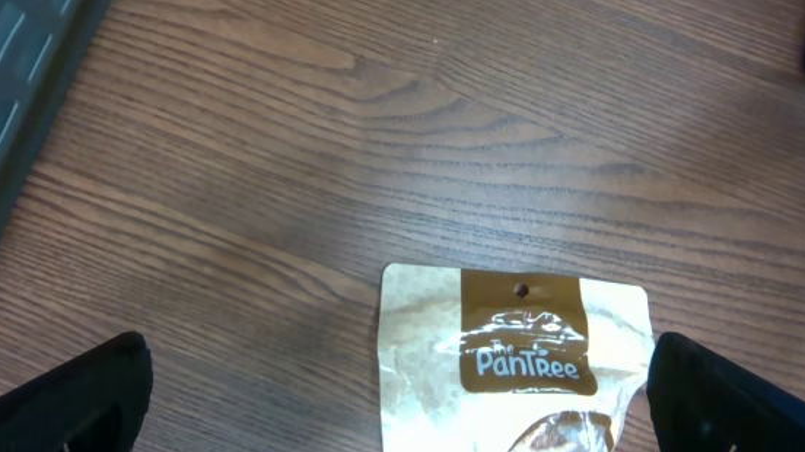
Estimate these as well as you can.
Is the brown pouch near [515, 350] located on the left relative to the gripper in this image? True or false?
False
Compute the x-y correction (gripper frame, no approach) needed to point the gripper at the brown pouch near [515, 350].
2.6 inches right, 4.3 inches down
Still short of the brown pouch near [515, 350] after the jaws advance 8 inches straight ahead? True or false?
False
